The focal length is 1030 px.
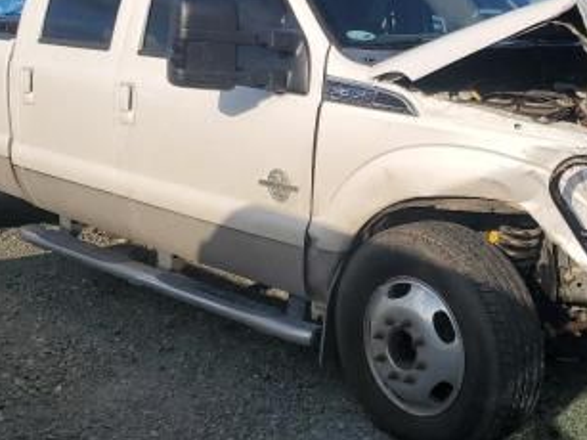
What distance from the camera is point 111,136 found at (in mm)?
5012

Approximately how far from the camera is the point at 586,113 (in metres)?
3.58

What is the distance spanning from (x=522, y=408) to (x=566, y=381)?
96cm

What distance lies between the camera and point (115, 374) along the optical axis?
4698mm

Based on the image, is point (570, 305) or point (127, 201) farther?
point (127, 201)

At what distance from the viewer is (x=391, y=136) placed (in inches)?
147

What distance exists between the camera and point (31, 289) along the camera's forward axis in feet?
19.6

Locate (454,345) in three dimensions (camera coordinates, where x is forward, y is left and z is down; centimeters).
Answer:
(355, -56, 43)

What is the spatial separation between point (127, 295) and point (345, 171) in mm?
2321

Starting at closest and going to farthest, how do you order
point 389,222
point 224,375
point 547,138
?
1. point 547,138
2. point 389,222
3. point 224,375

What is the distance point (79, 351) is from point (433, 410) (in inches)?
78.3

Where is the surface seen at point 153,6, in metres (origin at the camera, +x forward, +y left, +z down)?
(4.89, 0.64, -0.99)

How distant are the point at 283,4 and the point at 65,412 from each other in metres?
1.86

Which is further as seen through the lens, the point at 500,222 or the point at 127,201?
the point at 127,201

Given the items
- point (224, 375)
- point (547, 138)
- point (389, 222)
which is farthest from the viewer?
point (224, 375)

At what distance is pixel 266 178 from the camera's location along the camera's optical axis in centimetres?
421

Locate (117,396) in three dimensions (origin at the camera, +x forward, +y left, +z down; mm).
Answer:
(4437, 724, 736)

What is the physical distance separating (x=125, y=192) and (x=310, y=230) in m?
1.24

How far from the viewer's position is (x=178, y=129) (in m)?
4.59

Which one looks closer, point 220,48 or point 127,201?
point 220,48

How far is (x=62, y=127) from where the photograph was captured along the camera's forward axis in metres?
5.36

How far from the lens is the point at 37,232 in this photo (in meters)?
5.72

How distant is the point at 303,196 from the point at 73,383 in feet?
4.45
